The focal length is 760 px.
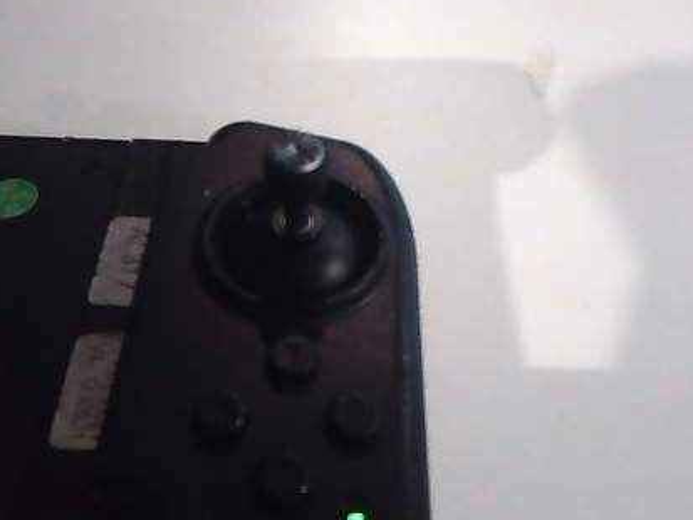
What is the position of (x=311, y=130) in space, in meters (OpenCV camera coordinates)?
(-0.009, -0.032, 0.187)

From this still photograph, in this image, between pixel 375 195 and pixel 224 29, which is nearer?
pixel 375 195

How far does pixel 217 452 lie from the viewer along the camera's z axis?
103 mm

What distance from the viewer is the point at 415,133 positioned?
0.617 feet

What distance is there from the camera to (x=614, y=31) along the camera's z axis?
0.21 metres

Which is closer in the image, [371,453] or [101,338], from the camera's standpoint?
[371,453]

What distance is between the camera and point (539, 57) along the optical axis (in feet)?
0.67

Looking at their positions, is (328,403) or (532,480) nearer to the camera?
(328,403)

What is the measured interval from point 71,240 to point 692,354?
4.92 inches

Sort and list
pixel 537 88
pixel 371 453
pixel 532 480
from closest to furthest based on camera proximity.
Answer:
pixel 371 453
pixel 532 480
pixel 537 88

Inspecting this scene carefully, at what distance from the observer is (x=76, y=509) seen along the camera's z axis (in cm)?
10.8

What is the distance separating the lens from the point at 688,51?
0.680 feet

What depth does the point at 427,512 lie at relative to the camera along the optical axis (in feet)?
0.33

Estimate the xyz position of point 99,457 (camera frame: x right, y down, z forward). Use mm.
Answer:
(-34, 27, 106)

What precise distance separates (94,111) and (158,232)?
0.244ft

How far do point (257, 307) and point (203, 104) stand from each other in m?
0.09

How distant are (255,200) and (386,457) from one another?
0.05 metres

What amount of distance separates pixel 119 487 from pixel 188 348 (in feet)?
0.07

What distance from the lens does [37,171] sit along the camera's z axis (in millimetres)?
145

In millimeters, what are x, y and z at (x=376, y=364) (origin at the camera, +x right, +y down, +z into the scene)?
(4, 15, 111)

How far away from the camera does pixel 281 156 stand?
10.9cm

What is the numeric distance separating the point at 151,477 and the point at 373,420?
0.03 m

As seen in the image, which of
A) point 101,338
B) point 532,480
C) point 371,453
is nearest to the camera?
point 371,453
